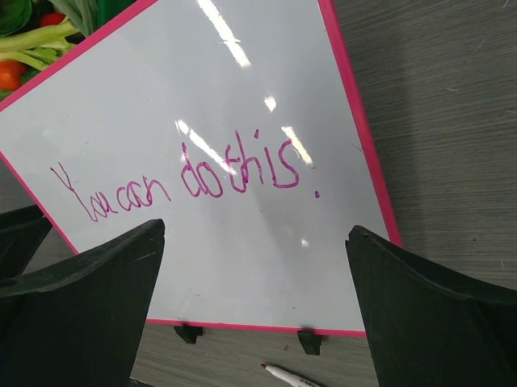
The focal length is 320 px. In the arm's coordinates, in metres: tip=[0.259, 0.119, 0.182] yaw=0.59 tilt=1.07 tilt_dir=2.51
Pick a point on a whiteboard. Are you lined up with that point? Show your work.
Whiteboard: at (199, 114)
Going straight down, the gripper lands at: (314, 229)
Offset right in the image: about -0.059 m
Offset up in the image: about 0.075 m
Image right, in the arm's axes = (cos(yaw), sin(yaw)) = (cos(0.59), sin(0.59)) = (0.831, 0.556)
Image up, in the arm's axes = (-sin(yaw), cos(yaw)) = (-0.556, 0.831)
Move = offset right * image right + offset up * image up = -0.059 * (0.831, 0.556) + 0.075 * (-0.556, 0.831) = (-0.091, 0.030) m
New position = tip + move = (0.259, 0.119) + (-0.091, 0.030) = (0.168, 0.149) m
Length of the move = sqrt((-0.091)^2 + 0.030^2) = 0.096 m
Lined up (within 0.02 m)? 0.096 >= 0.02, so no
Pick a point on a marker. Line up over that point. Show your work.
Marker: at (287, 375)
Going straight down, the gripper lands at: (314, 229)
Offset right in the image: about -0.063 m
Offset up in the image: about -0.147 m
Image right, in the arm's axes = (cos(yaw), sin(yaw)) = (cos(0.59), sin(0.59)) = (0.831, 0.556)
Image up, in the arm's axes = (-sin(yaw), cos(yaw)) = (-0.556, 0.831)
Move = offset right * image right + offset up * image up = -0.063 * (0.831, 0.556) + (-0.147) * (-0.556, 0.831) = (0.029, -0.157) m
New position = tip + move = (0.259, 0.119) + (0.029, -0.157) = (0.288, -0.038) m
Length of the move = sqrt(0.029^2 + (-0.157)^2) = 0.160 m
Lined up before the move (within 0.02 m)? 0.160 >= 0.02, so no
